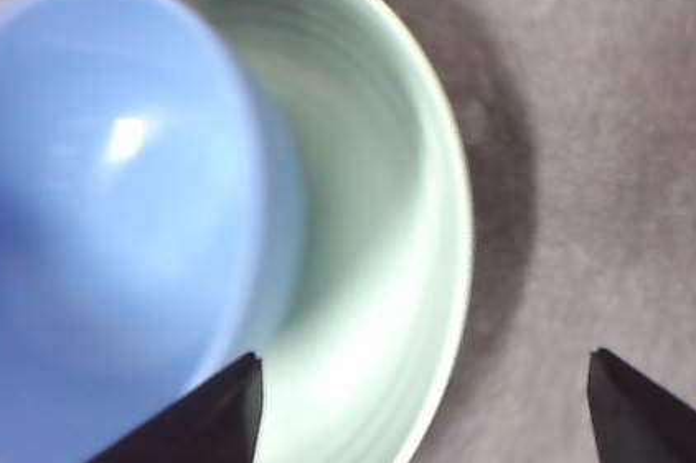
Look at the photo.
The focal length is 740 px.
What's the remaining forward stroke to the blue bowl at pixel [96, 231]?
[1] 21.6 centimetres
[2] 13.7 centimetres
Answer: [2]
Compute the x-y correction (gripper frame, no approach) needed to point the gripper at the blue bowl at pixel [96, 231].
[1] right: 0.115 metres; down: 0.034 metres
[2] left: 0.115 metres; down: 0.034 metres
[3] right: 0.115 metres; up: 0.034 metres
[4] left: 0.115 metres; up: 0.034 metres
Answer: [2]
